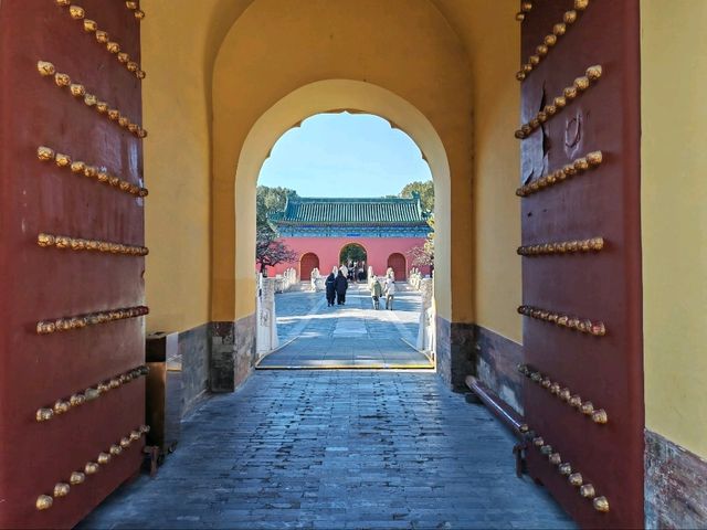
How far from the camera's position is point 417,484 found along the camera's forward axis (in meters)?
2.66

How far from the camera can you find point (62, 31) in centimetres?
194

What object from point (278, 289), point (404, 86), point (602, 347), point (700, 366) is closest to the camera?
point (700, 366)

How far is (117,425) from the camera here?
7.75ft

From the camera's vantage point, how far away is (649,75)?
165cm

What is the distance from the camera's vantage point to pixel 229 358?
477 cm

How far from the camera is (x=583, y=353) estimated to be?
6.48ft

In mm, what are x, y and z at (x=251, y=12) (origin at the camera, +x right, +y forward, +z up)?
(-1042, 4852, 2575)

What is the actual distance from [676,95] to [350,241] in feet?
99.1

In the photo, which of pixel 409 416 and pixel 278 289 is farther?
pixel 278 289

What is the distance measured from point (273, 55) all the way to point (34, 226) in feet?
12.3

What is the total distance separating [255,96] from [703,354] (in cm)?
449

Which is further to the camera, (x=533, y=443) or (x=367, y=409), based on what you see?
(x=367, y=409)

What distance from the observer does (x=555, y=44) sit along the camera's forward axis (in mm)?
2262

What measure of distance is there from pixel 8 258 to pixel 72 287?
1.19 feet

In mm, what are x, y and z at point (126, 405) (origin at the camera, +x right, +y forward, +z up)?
(-1172, 2455, -727)

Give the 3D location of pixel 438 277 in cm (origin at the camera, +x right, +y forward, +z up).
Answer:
(101, 570, -15)

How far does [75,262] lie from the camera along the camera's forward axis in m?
2.01

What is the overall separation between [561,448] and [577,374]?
15.8 inches

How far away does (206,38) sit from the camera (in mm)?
4348

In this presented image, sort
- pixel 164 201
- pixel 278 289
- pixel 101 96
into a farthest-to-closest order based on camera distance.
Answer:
pixel 278 289, pixel 164 201, pixel 101 96

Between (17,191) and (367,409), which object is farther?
(367,409)

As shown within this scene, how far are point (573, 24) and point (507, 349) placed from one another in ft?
7.86
